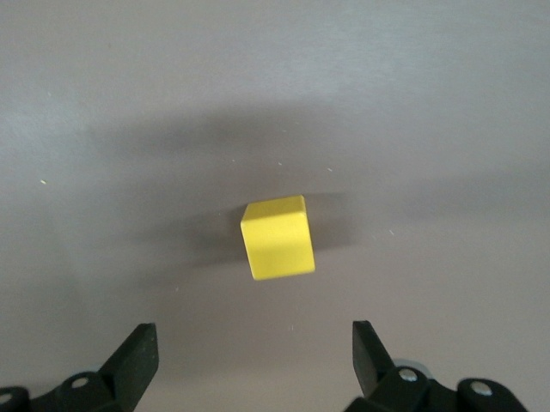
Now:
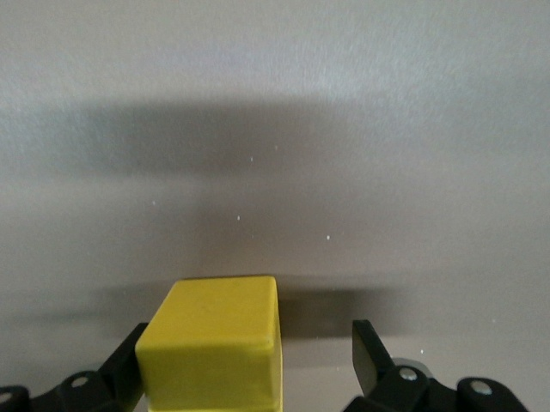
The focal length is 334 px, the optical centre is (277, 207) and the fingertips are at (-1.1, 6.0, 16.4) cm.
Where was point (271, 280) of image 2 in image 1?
[300, 197]
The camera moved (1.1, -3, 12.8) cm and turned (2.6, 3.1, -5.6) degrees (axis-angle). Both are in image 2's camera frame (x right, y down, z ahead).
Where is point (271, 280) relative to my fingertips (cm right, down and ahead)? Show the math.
In image 1: (300, 197)
Lens distortion: small
Without the rotation = (300, 197) rotated by (-2.6, -3.1, 5.6) degrees = (282, 214)
Disparity in y = 214 - 280 = -66 px
Pixels from centre = 214 - 207 = 7 px
Depth = (focal length × move down - pixels from centre × move ahead) / disparity = (334 × (-3) - 7 × 12.8) / (-66) = (-1002 - 89.6) / (-66) = -1091.6 / (-66) = 16.5 cm
Right of the camera = (x - centre x) × depth / focal length = (271 - 277) × 16.5 / 334 = -0.3 cm
Down from the camera = (y - centre y) × depth / focal length = (280 - 207) × 16.5 / 334 = 3.6 cm
Offset = (right, down, depth) - fingertips = (-0.3, 3.6, 16.5) - (-1.1, 6.0, 16.4) = (0.8, -2.4, 0.1) cm
Would the fingertips close on that exact spot? no
